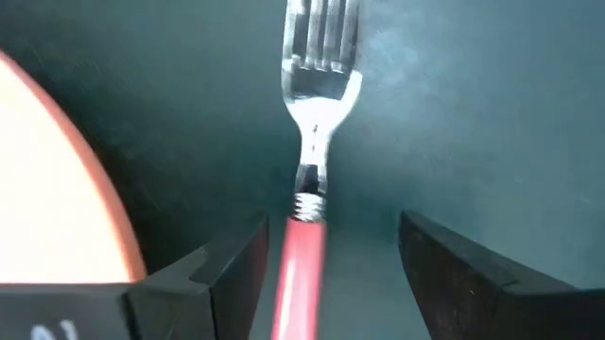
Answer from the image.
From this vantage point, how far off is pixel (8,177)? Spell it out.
Twelve centimetres.
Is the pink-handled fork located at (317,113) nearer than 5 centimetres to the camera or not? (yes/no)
No.
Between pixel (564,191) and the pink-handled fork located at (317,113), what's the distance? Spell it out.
Ten centimetres.
